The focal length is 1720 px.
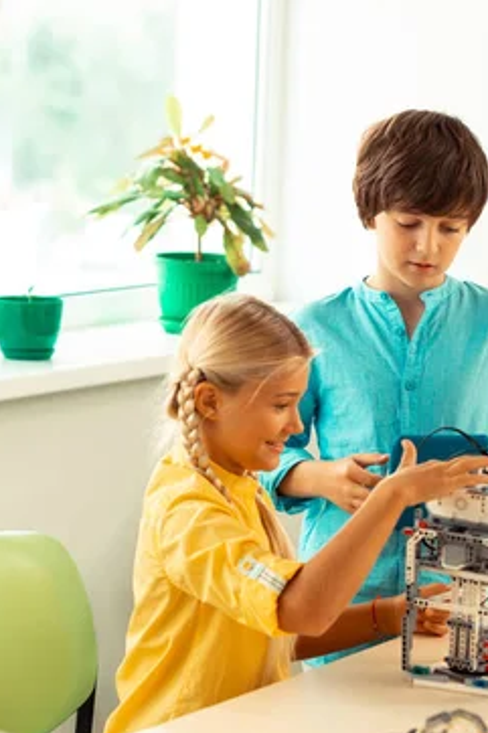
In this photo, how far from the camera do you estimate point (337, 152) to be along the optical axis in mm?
4323

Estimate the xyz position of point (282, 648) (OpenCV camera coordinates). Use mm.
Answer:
(53, 389, 2392)

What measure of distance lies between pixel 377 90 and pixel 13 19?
96 cm

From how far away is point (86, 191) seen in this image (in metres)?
3.96

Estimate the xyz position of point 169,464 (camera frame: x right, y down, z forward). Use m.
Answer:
(-0.10, 0.13, 2.33)

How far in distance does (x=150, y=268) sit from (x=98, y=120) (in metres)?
0.41

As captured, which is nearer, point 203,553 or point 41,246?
point 203,553

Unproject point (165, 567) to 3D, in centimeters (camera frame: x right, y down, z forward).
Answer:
(-10, 26, 225)

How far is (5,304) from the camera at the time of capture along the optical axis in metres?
3.49

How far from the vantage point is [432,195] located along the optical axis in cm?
254

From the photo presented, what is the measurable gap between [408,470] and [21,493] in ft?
4.58

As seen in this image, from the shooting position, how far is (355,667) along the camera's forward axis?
2.38 metres

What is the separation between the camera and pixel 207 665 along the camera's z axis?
2.29 meters

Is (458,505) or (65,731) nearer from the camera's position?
(458,505)

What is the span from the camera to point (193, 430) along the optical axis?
2.29 metres

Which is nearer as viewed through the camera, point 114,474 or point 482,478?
point 482,478

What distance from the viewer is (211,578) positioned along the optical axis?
7.13ft

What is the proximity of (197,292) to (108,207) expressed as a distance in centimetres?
29

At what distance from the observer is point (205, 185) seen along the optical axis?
3858 millimetres

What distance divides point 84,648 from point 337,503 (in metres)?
0.61

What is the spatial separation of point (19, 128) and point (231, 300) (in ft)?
5.09

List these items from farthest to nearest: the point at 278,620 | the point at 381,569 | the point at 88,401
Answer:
the point at 88,401, the point at 381,569, the point at 278,620

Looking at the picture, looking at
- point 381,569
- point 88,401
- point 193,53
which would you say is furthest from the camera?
point 193,53
